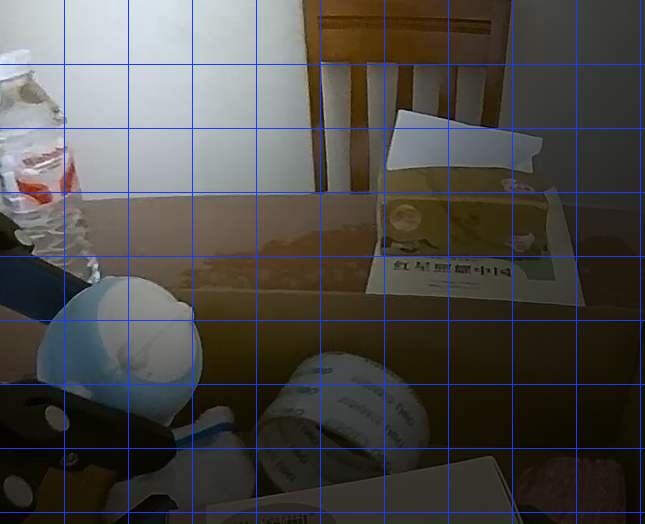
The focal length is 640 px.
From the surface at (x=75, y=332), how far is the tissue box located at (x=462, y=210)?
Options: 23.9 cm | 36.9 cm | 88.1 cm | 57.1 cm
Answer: 36.9 cm
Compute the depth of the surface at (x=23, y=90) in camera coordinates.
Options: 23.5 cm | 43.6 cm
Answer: 43.6 cm
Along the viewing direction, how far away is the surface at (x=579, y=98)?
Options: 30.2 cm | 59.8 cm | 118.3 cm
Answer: 118.3 cm
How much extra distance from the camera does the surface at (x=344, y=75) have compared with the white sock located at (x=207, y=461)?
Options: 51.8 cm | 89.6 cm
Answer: 89.6 cm
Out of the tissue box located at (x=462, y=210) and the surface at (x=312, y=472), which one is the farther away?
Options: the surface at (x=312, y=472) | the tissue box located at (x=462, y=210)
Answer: the tissue box located at (x=462, y=210)
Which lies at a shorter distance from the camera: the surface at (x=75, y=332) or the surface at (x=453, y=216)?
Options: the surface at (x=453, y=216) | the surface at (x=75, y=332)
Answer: the surface at (x=75, y=332)
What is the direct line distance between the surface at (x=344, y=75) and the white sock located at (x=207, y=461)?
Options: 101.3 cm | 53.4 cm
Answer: 101.3 cm
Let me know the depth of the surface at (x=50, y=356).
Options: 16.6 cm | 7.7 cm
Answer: 16.6 cm
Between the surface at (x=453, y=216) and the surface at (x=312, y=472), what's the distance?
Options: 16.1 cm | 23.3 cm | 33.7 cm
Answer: 23.3 cm
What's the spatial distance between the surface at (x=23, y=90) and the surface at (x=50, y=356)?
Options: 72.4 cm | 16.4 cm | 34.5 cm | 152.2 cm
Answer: 34.5 cm
